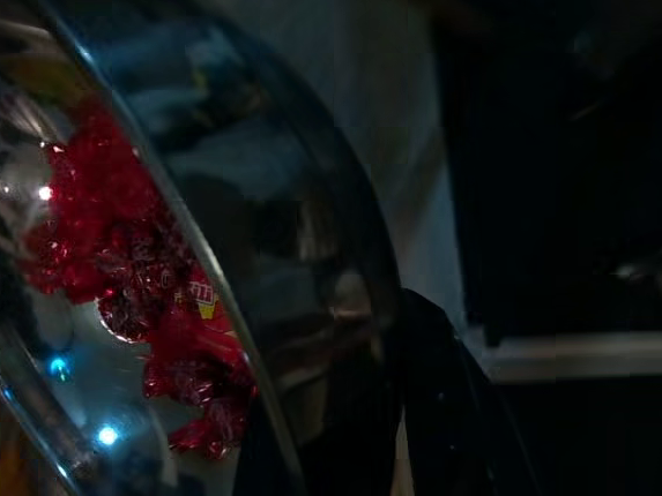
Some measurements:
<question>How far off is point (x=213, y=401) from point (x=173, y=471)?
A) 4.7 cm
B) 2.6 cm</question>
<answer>A</answer>
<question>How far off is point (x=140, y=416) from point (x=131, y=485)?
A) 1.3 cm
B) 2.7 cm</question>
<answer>B</answer>
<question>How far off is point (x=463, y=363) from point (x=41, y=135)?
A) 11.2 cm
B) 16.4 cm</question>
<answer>B</answer>
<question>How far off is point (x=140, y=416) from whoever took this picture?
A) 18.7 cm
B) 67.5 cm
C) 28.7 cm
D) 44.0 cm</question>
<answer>A</answer>
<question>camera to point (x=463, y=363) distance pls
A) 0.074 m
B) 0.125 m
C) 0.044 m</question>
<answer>A</answer>
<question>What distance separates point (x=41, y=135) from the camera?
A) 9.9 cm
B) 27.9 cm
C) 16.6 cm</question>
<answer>C</answer>
